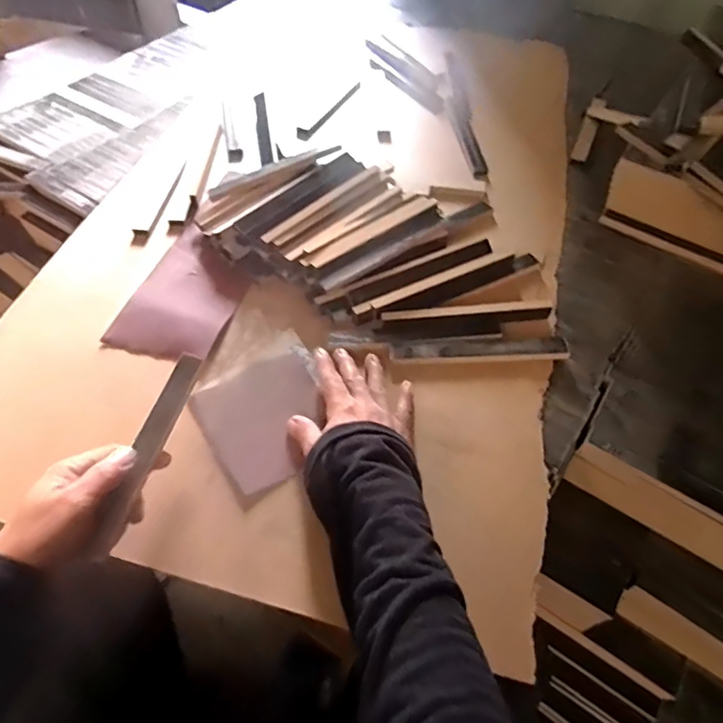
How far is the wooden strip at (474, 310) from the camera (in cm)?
53.3
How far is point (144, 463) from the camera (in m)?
0.40
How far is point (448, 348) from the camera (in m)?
0.51
